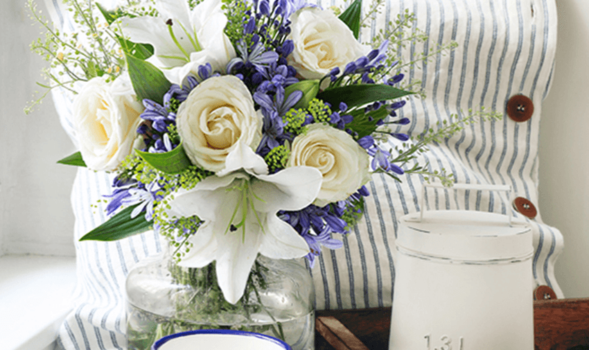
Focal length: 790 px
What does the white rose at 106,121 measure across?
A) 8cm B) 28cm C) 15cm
A
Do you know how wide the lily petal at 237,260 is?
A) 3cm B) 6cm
A
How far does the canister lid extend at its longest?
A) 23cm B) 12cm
B
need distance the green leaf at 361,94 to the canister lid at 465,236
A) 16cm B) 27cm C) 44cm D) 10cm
A
